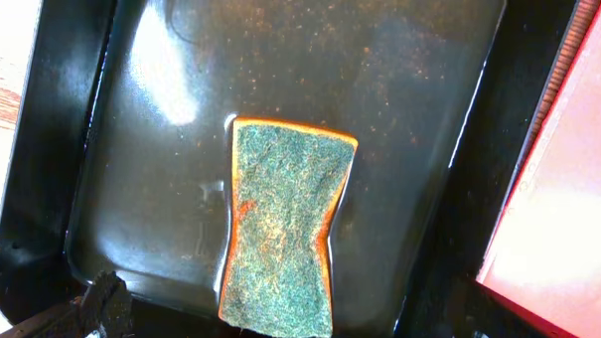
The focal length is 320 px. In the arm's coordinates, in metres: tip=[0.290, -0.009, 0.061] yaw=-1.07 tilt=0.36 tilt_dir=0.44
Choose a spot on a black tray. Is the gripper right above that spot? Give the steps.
Black tray: at (152, 68)
Going straight down, the gripper lands at: (284, 237)
Error right in the image ≈ -0.066 m
Error up in the image ≈ 0.083 m
Image right, in the arm's axes = (cos(yaw), sin(yaw)) = (cos(-1.07), sin(-1.07)) = (0.480, -0.877)
Image up, in the arm's axes = (-sin(yaw), cos(yaw)) = (0.877, 0.480)
Move = error right × image right + error up × image up = -0.066 × (0.480, -0.877) + 0.083 × (0.877, 0.480) = (0.041, 0.098) m
Goal = tip + move = (0.290, -0.009) + (0.041, 0.098) = (0.331, 0.089) m
Distance to move = √(0.041² + 0.098²) = 0.106 m
Lined up (within 0.02 m)? 0.106 ≥ 0.02, so no
